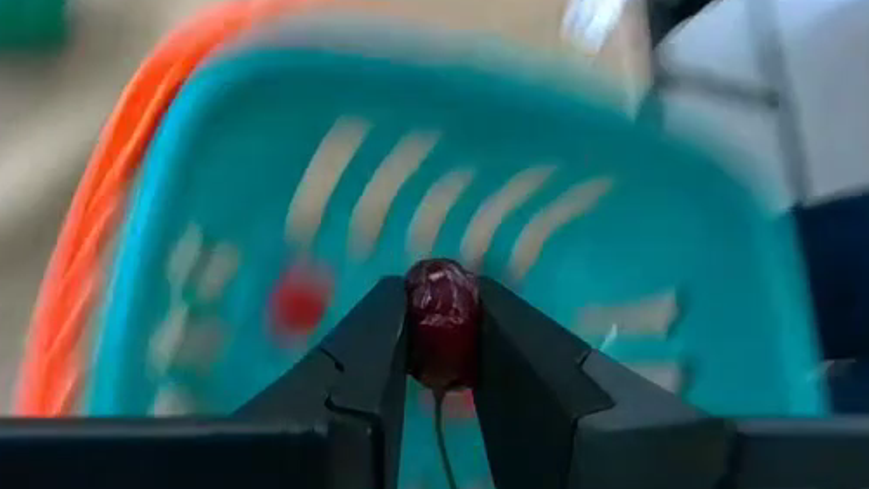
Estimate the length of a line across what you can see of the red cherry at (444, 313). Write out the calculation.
Physical size ~ 2.2 cm
Edge pixels: (444, 259), (444, 391)
Size in pixels = 391 - 259 = 132 px
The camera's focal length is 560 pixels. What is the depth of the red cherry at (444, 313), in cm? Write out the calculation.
Depth = focal length * physical size / size in pixels = 560 * 2.2 / 132 = 9.3 cm
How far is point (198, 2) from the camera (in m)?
0.242
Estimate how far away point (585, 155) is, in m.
0.202
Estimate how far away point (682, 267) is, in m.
0.229
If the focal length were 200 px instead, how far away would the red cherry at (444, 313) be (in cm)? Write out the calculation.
Depth = focal length * physical size / size in pixels = 200 * 2.2 / 132 = 3.3 cm
